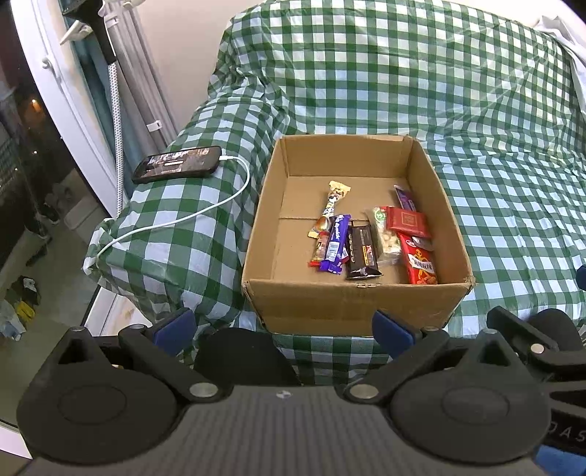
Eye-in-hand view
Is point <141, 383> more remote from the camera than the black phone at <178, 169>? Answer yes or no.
No.

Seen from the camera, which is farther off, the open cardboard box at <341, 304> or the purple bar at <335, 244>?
I think the purple bar.

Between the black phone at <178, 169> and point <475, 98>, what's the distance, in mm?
It's about 820 millimetres.

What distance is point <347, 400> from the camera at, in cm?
Close to 6 centimetres.

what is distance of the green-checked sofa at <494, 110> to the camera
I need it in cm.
About 57 centimetres.

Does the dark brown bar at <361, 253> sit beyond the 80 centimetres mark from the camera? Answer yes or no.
No.

